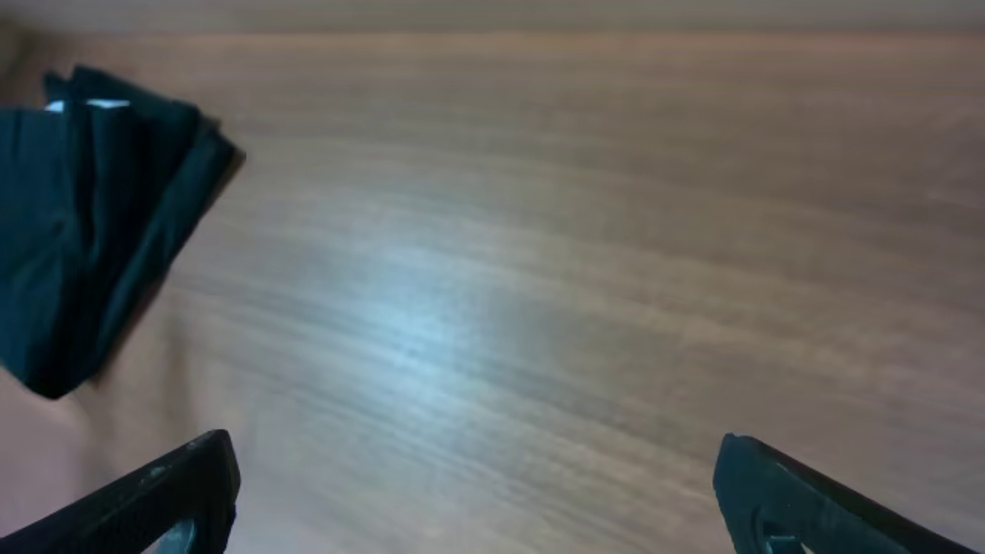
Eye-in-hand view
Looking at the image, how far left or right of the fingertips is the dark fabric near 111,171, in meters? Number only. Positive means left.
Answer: 0.297
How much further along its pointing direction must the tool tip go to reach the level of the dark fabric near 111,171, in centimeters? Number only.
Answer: 31.2
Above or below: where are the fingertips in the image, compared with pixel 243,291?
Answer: below
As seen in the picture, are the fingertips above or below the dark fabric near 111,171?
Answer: below
